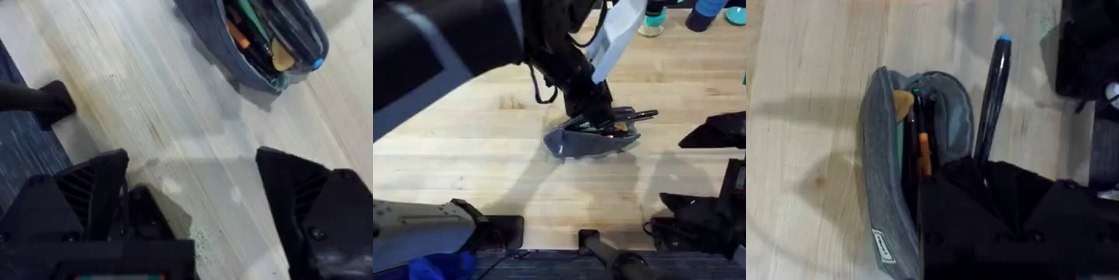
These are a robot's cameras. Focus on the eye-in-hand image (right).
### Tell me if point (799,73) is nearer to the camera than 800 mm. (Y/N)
Y

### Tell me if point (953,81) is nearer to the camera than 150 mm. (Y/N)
N

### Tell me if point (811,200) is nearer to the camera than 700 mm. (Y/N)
Y

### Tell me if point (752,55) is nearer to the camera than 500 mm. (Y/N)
Y

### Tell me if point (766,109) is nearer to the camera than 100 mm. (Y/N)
N

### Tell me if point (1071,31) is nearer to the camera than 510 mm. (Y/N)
Y

